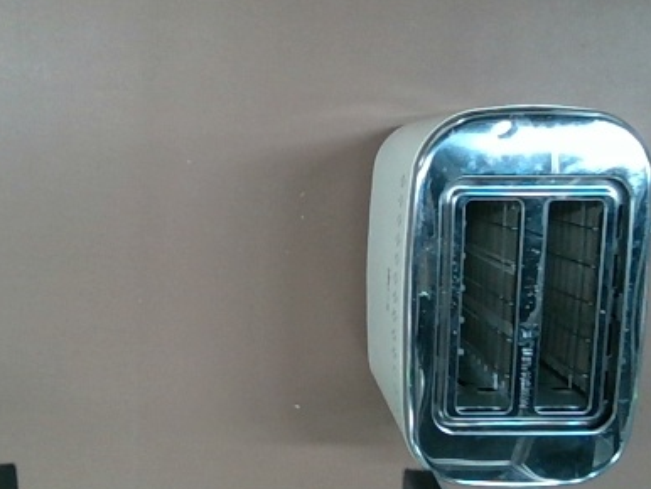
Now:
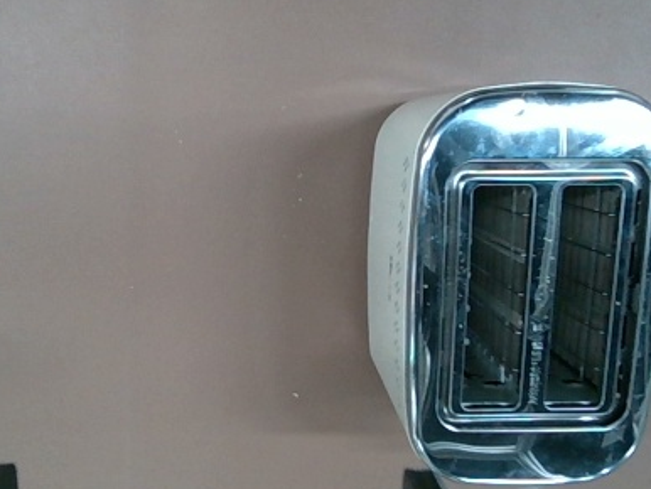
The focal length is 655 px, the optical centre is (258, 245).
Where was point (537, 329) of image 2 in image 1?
[526, 336]
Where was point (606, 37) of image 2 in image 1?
[591, 66]
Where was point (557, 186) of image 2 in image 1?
[544, 201]
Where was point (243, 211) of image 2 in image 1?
[248, 228]
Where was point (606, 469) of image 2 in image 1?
[594, 472]
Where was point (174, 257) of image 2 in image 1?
[181, 271]
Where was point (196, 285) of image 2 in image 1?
[202, 299]
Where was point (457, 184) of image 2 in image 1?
[450, 199]
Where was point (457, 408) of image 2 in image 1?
[452, 412]
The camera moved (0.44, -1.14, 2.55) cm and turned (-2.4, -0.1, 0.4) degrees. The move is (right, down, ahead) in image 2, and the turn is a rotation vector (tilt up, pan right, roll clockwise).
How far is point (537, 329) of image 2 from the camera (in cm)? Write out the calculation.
Same point in image 1: (526, 336)
Lens distortion: small
Without the rotation = (526, 336) rotated by (2.4, 0.1, -0.4) degrees = (527, 306)
Disparity in y = 306 - 329 = -23 px
Pixels from centre = 306 - 245 = 61 px
Depth = (focal length * move down - pixels from centre * move ahead) / disparity = (655 * (-1.14) - 61 * 2.55) / (-23) = (-746.7 - 155.55) / (-23) = -902.25 / (-23) = 39.2 cm
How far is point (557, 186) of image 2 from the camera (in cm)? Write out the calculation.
Same point in image 1: (544, 201)
Lens distortion: small
Without the rotation = (544, 201) rotated by (2.4, 0.1, -0.4) degrees = (546, 171)
Disparity in y = 171 - 186 = -15 px
Pixels from centre = 171 - 245 = -74 px
Depth = (focal length * move down - pixels from centre * move ahead) / disparity = (655 * (-1.14) - (-74) * 2.55) / (-15) = (-746.7 - (-188.7)) / (-15) = -558 / (-15) = 37.2 cm
